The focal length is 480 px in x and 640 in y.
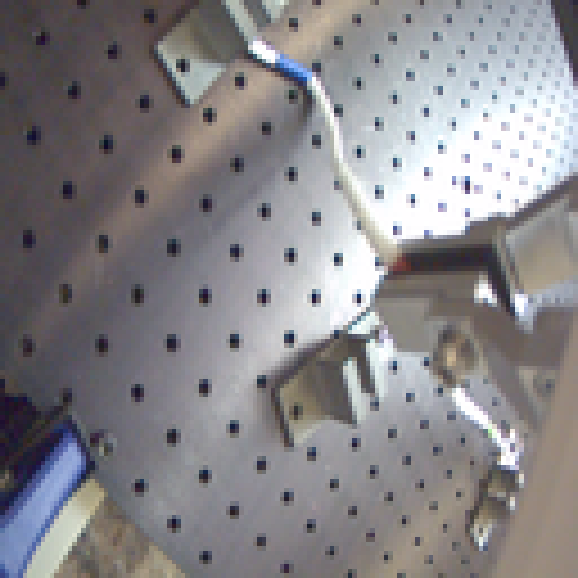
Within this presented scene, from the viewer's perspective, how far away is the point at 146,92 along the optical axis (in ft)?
0.704

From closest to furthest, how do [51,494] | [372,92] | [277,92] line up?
[51,494], [277,92], [372,92]

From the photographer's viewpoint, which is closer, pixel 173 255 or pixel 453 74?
pixel 173 255

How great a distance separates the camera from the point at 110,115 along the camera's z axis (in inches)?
8.05

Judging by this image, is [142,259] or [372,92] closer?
[142,259]

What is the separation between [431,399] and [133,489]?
0.222m

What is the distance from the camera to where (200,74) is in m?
0.225

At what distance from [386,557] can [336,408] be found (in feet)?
0.388

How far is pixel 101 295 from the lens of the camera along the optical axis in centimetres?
20.4

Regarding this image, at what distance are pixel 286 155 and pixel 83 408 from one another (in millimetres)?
148

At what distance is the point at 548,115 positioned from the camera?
47.9 centimetres

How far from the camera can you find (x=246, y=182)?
0.814 ft

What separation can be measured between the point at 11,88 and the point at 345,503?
0.850 ft

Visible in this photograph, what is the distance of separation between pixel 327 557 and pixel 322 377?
0.303 feet

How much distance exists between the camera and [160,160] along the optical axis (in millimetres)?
220

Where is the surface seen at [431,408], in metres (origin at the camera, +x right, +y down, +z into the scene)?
(0.104, 0.066, 0.343)

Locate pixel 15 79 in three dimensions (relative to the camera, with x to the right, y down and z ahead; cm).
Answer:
(-12.2, -7.1, 17.7)

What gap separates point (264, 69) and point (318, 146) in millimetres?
48

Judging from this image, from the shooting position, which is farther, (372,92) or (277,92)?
(372,92)

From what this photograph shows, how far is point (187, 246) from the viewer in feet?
0.753

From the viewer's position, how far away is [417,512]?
33.8 centimetres

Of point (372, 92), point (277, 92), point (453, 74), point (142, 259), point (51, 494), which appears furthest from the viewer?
point (453, 74)

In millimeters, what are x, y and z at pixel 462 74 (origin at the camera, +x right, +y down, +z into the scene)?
(144, -139, 370)
